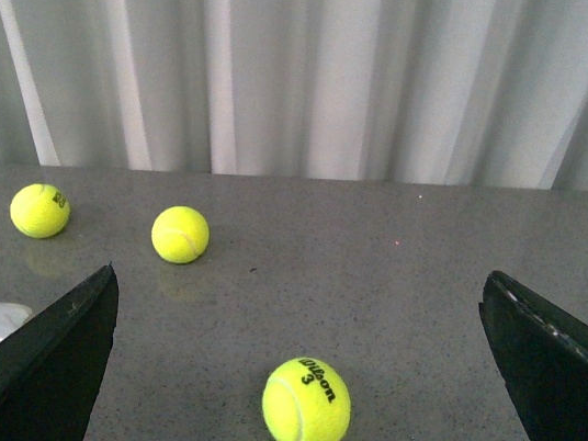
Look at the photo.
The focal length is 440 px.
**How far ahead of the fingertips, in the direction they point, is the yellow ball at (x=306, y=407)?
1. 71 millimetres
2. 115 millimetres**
2

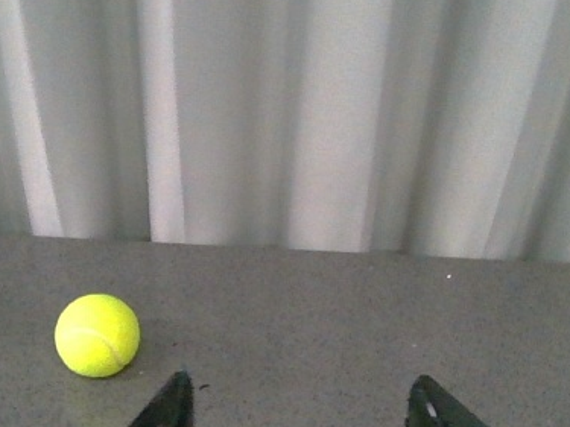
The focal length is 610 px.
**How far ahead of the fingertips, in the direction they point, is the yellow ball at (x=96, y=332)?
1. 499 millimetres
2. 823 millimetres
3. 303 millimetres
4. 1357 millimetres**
3

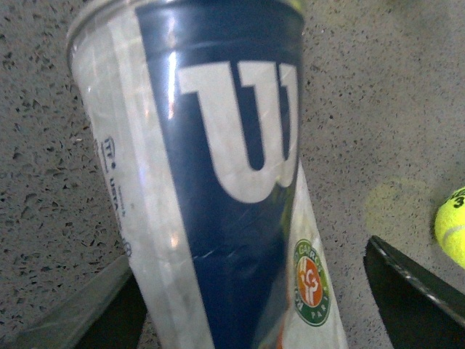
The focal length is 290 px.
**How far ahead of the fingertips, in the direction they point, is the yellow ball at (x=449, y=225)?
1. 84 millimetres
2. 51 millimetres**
1

